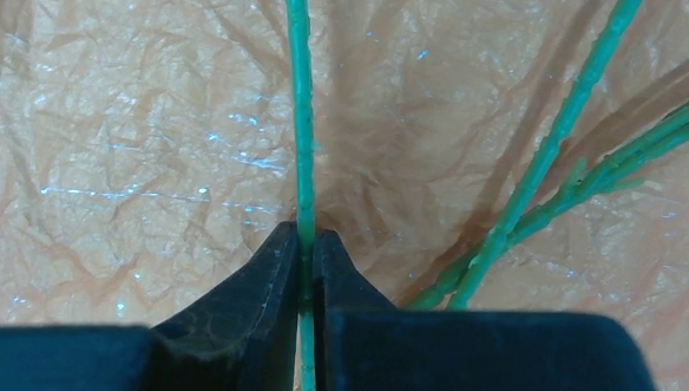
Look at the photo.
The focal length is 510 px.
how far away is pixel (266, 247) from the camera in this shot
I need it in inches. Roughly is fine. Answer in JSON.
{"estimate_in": 5}
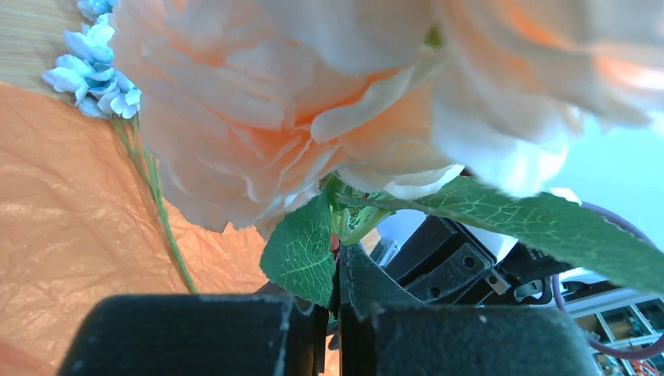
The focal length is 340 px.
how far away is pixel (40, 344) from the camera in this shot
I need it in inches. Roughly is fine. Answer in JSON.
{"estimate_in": 10}
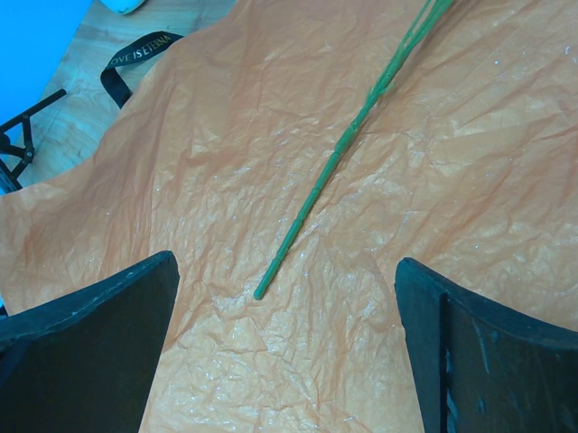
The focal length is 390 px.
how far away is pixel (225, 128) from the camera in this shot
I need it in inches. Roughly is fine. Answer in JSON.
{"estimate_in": 14}
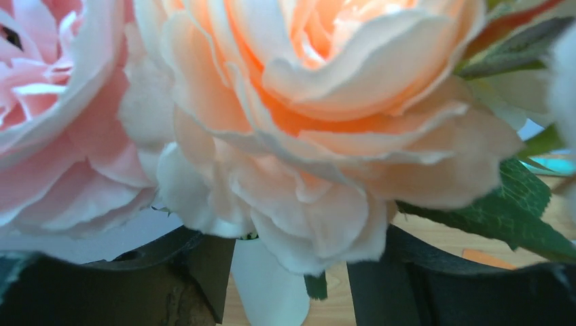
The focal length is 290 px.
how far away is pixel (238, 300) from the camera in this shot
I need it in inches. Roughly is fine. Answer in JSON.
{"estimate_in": 18}
